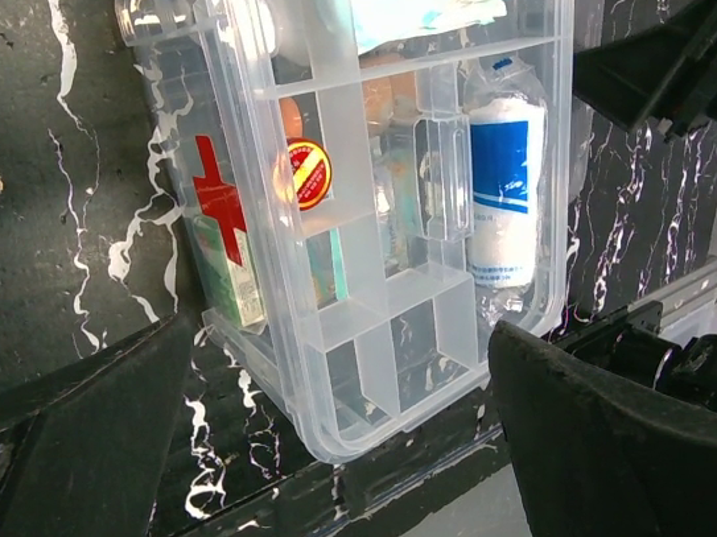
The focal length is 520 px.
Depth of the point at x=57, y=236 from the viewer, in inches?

9.4 in.

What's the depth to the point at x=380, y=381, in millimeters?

213 mm.

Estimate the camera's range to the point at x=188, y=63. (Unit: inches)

8.3 in.

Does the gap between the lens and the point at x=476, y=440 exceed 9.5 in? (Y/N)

Y.

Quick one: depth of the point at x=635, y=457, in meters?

0.074 m.

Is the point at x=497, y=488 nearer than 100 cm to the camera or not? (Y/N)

Y.

